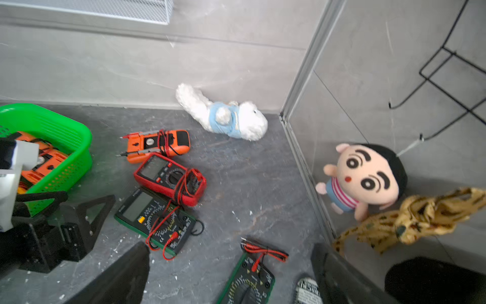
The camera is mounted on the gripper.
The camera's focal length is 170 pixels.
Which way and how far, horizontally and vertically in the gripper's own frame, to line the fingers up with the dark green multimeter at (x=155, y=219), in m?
Left 0.175 m, down 0.202 m
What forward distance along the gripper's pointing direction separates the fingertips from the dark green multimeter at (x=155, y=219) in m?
0.210 m
